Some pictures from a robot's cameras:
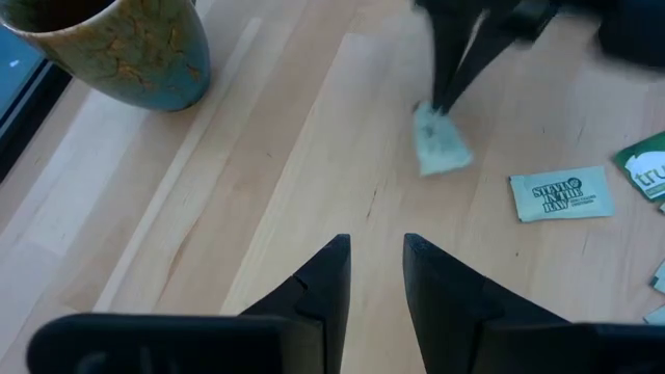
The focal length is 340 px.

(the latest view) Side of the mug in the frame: left.
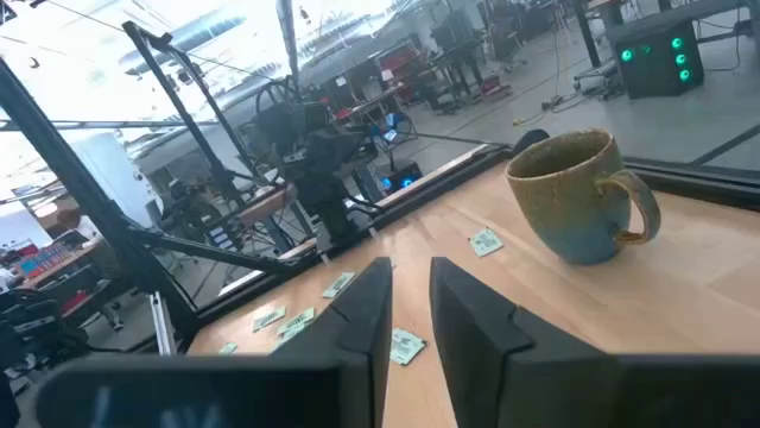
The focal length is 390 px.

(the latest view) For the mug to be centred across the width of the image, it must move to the left.
